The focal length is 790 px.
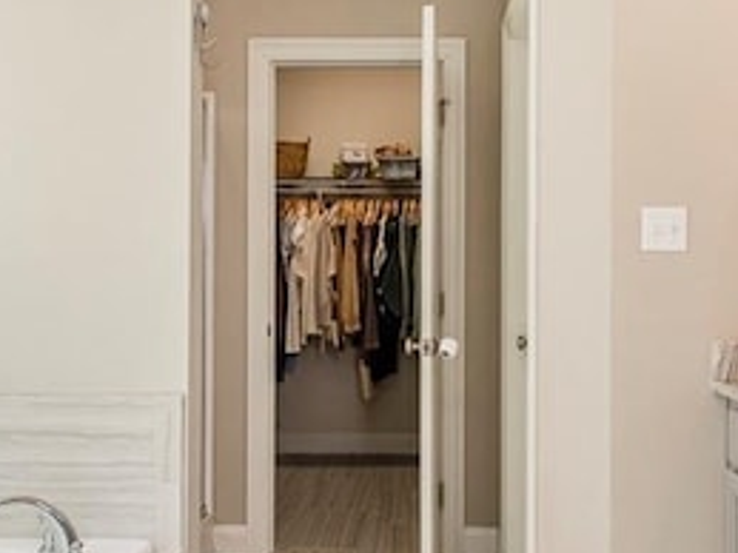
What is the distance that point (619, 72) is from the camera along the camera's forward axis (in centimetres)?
202

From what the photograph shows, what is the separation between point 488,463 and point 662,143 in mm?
1623

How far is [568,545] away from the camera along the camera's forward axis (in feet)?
6.99

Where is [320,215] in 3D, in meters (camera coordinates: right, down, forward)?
(-0.28, -0.36, 4.61)

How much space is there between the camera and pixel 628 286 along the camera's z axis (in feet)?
6.66

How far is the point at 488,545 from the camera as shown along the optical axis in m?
3.20

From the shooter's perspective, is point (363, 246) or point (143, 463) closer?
point (143, 463)

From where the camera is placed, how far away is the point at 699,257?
2.02 meters

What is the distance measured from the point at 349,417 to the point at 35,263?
3.19m

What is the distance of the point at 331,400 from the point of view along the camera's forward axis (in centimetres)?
505

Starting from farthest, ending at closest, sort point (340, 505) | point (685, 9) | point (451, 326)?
point (340, 505) → point (451, 326) → point (685, 9)

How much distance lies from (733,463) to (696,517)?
18cm

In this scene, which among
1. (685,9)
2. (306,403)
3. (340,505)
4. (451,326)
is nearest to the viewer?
(685,9)

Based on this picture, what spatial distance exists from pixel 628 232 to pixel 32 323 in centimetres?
156

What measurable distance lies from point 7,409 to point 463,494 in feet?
5.94

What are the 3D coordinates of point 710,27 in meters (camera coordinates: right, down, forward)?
(0.88, -0.64, 2.01)

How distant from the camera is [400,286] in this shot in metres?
4.55

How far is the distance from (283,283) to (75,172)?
8.42 ft

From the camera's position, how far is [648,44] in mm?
2016

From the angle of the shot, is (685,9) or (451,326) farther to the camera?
(451,326)

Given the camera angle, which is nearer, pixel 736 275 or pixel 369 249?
pixel 736 275

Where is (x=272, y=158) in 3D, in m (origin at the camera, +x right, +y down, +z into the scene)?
(-0.39, -0.49, 3.24)

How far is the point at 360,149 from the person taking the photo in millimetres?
4701
